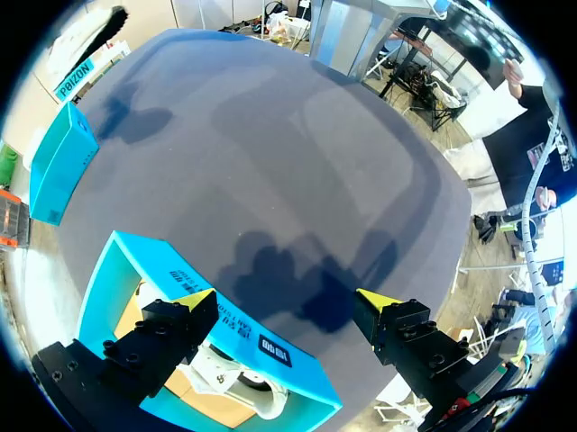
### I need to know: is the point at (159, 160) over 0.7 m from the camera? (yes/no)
no

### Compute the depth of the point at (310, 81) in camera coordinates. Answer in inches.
about 16.3 in

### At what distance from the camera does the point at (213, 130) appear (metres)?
about 0.356 m

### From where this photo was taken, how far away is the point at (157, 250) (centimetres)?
about 23.6 cm

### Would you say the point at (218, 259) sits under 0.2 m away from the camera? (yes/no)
no

